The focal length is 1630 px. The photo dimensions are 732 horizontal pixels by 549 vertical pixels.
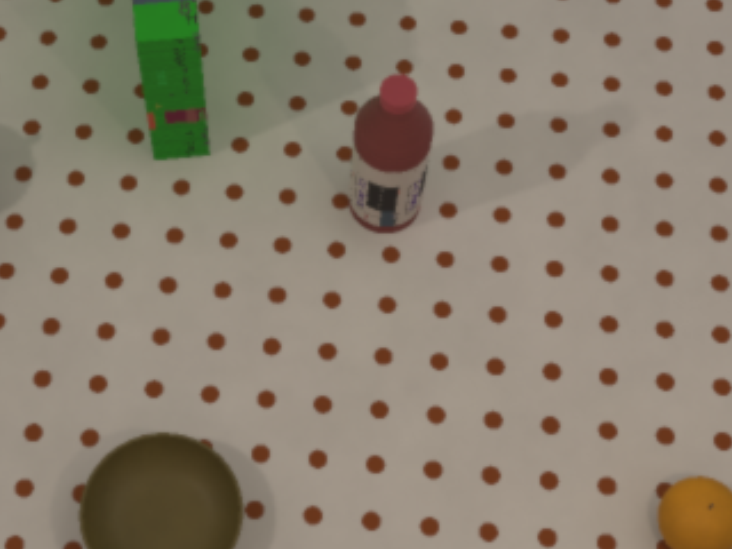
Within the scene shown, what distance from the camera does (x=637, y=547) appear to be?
1377 millimetres

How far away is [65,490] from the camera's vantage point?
1.371 metres

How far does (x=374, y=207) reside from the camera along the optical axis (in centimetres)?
143.3

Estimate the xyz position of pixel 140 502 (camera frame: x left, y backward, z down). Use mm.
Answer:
(189, -1367, 191)

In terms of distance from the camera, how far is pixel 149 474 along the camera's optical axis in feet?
4.508

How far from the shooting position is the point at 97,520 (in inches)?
53.04

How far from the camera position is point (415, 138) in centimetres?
134.1

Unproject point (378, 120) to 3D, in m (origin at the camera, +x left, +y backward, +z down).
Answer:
(-0.010, -1.330, -0.126)

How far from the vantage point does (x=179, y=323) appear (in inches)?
56.52

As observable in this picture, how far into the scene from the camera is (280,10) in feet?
5.146

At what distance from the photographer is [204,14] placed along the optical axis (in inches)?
61.52
